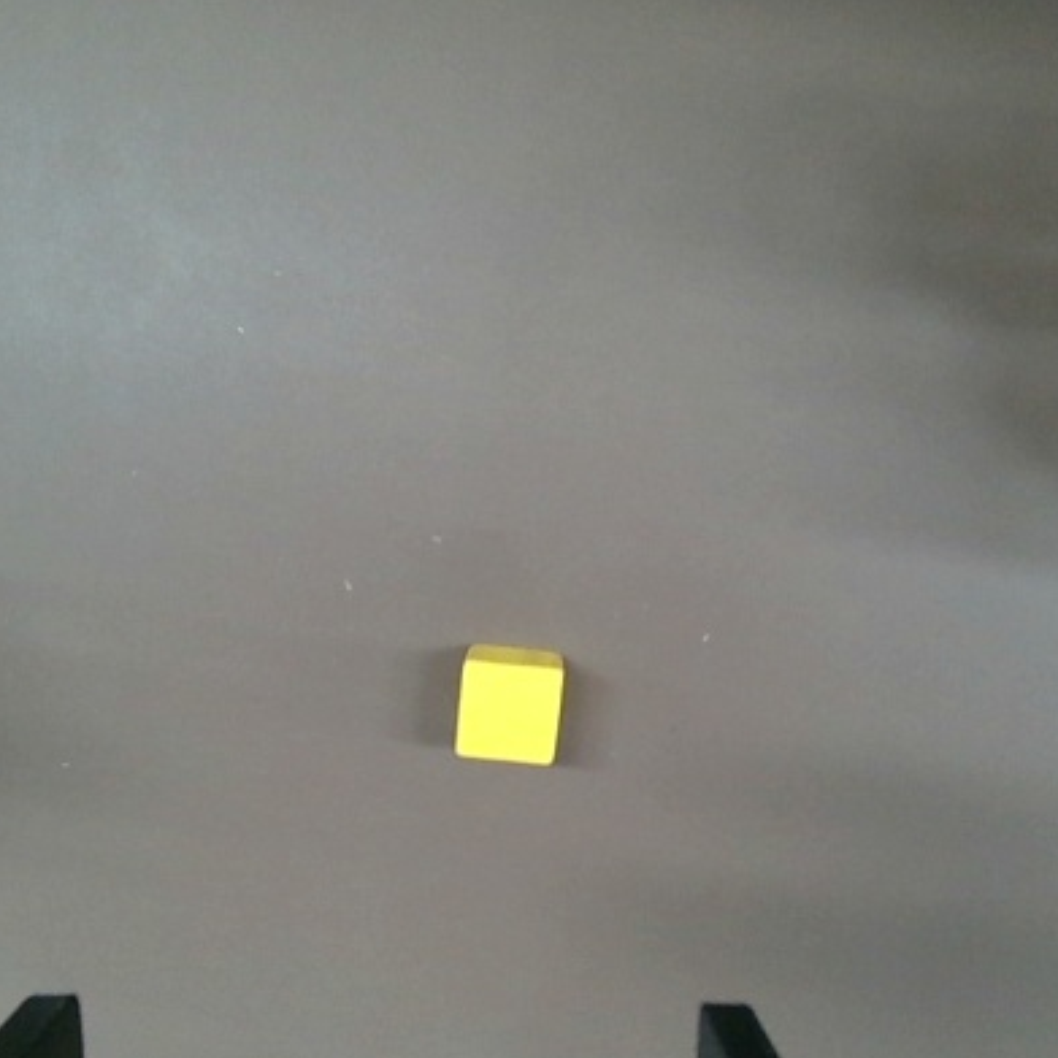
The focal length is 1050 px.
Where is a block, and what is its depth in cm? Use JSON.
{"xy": [507, 702], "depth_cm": 52.5}
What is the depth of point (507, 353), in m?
0.54
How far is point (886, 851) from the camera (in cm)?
56.8
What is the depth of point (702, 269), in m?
0.52
